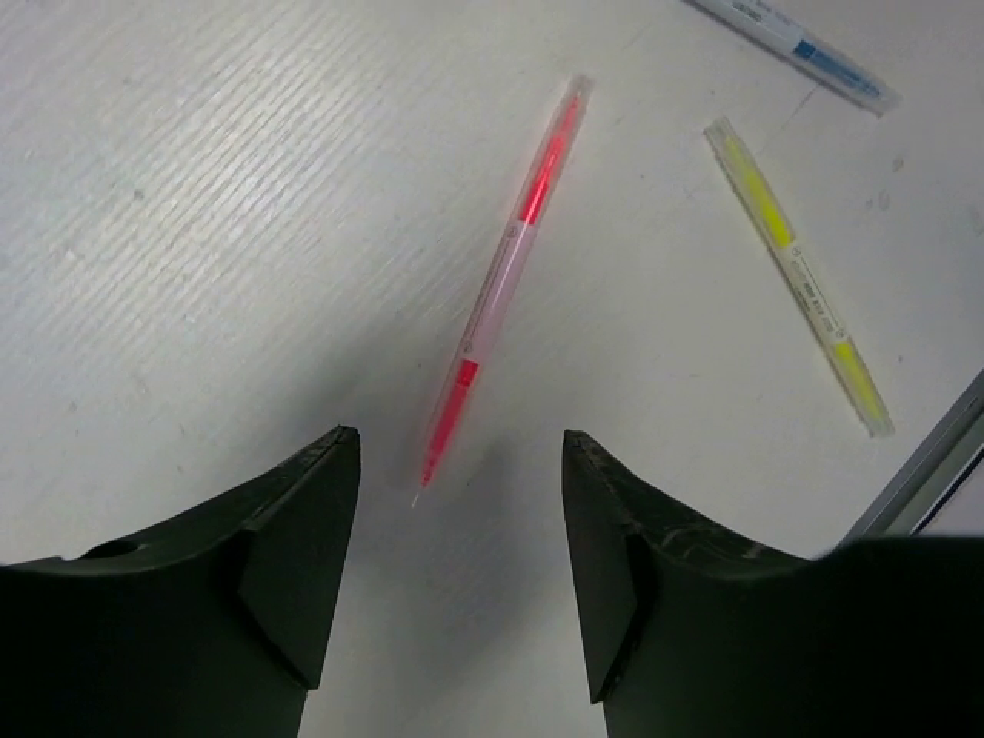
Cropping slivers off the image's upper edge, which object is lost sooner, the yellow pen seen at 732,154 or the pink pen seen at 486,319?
the yellow pen
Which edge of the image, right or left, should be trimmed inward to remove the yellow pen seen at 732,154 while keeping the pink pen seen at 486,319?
right
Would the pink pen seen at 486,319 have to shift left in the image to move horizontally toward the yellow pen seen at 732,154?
no
